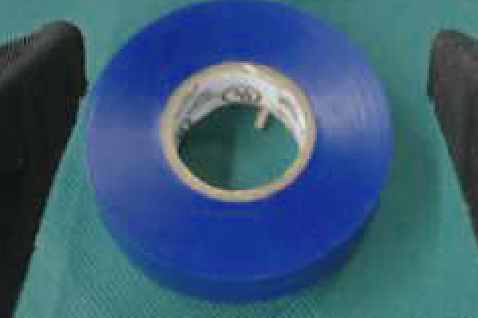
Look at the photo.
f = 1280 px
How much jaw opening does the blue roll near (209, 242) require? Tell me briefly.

A gripper closing on the blue roll near (209, 242) needs an opening of about 7.3 cm.

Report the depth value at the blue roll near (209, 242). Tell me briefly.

Along the camera's viewing axis, the blue roll near (209, 242) is 29.1 cm out.

